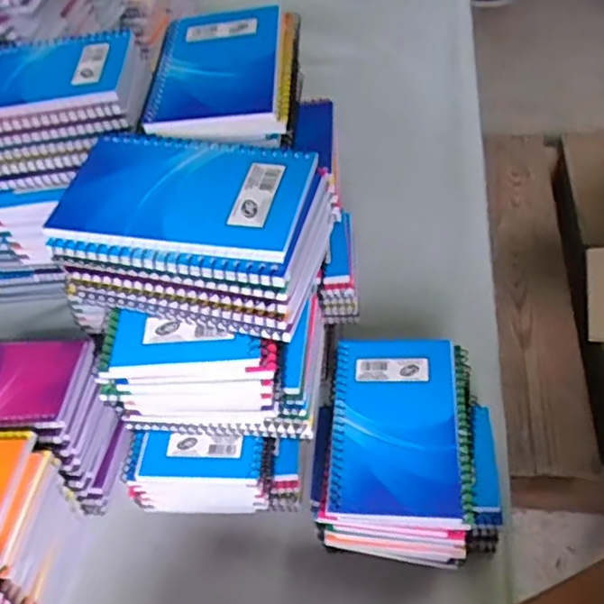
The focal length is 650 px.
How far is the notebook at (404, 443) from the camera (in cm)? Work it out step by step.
Edge pixels: (394, 340), (394, 516)
Real span ≈ 11.7 cm
Span in the image = 516 - 340 = 176 px
Distance from the camera = focal length * real span / span in the image = 650 * 11.7 / 176 = 43.2 cm
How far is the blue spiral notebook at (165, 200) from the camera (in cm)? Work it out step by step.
Edge pixels: (69, 184), (301, 209)
Real span ≈ 12.5 cm
Span in the image = sqrt((301 - 69)^2 + (209 - 184)^2) = 233 px
Distance from the camera = focal length * real span / span in the image = 650 * 12.5 / 233 = 34.9 cm
